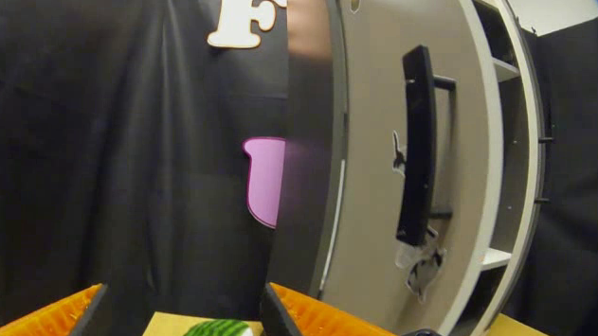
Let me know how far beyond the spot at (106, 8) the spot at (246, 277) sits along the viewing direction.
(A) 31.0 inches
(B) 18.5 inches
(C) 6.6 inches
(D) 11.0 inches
(B)
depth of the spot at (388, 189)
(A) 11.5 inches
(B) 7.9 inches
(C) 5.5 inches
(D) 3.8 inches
(A)
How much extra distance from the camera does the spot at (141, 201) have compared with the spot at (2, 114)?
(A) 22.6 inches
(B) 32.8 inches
(A)
